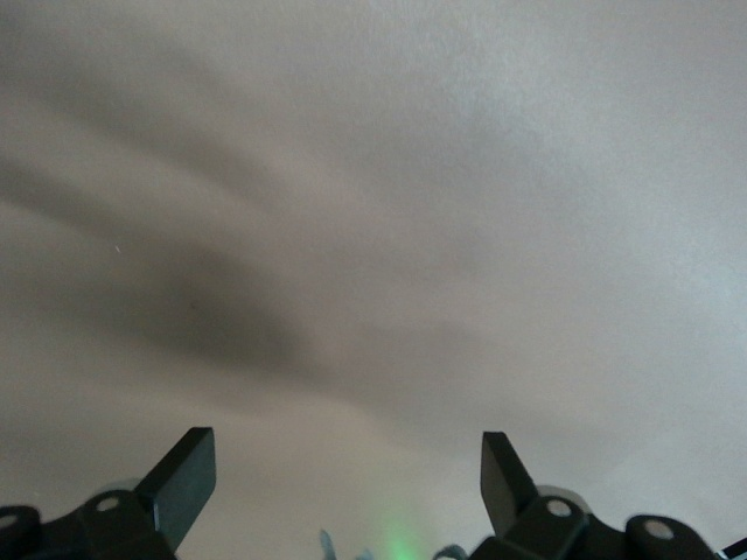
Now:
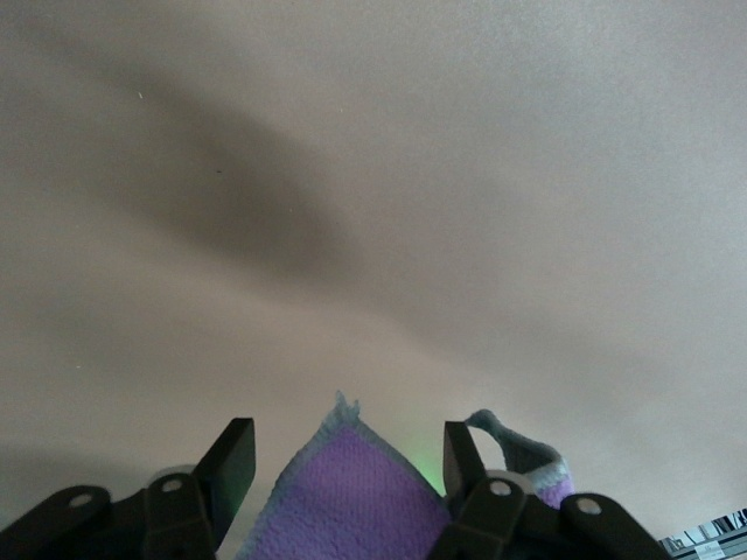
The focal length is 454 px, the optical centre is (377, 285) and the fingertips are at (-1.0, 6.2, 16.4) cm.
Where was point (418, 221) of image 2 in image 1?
[386, 336]
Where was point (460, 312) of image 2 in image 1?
[429, 407]
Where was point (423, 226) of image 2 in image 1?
[390, 340]
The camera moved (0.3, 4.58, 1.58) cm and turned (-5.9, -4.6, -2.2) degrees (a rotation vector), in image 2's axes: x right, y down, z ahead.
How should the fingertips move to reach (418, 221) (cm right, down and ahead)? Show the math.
In image 1: (386, 336)
Lens distortion: small
Corrected for the turn = (386, 336) rotated by (5.9, 4.6, 2.2) degrees = (421, 290)
Shift in y = 290 - 221 = 69 px
Pixels from centre = 290 - 285 = 5 px
Depth = (focal length * move down - pixels from centre * move ahead) / shift = (454 * 4.58 - 5 * 1.58) / 69 = (2079.32 - 7.9) / 69 = 2071.42 / 69 = 30.0 cm
Right of the camera = (x - centre x) * depth / focal length = (418 - 377) * 30.0 / 454 = 2.7 cm
Down from the camera = (y - centre y) * depth / focal length = (221 - 285) * 30.0 / 454 = -4.2 cm
From the fingertips = (right, down, depth) - fingertips = (2.7, -4.2, 30.0) - (-1.0, 6.2, 16.4) = (3.7, -10.4, 13.6) cm
Between the fingers? no
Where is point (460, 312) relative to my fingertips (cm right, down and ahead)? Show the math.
In image 1: (429, 407)
Lens distortion: small
Corrected for the turn = (429, 407) rotated by (5.9, 4.6, 2.2) degrees = (461, 362)
Shift in y = 362 - 312 = 50 px
Pixels from centre = 362 - 285 = 77 px
Depth = (focal length * move down - pixels from centre * move ahead) / shift = (454 * 4.58 - 77 * 1.58) / 50 = (2079.32 - 121.66) / 50 = 1957.66 / 50 = 39.2 cm
Right of the camera = (x - centre x) * depth / focal length = (460 - 377) * 39.2 / 454 = 7.2 cm
Down from the camera = (y - centre y) * depth / focal length = (312 - 285) * 39.2 / 454 = 2.3 cm
From the fingertips = (right, down, depth) - fingertips = (7.2, 2.3, 39.2) - (-1.0, 6.2, 16.4) = (8.2, -3.9, 22.8) cm
Between the fingers? no
